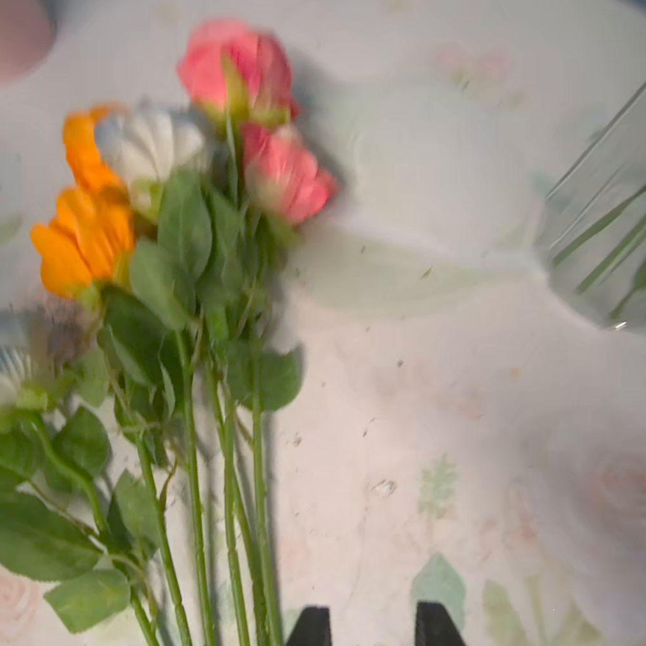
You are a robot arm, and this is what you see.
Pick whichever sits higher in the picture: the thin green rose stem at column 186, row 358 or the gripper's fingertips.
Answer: The thin green rose stem at column 186, row 358.
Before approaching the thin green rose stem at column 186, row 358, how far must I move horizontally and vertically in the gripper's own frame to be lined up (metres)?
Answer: 0.108 metres left and 0.020 metres down.
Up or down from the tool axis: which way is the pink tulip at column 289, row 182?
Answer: Up.
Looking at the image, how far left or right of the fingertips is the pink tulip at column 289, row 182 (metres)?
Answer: 0.046 metres left.
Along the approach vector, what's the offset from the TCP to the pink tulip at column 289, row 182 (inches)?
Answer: Approximately 8.6 inches.
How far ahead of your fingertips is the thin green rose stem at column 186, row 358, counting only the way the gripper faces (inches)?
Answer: Approximately 6.9 inches.
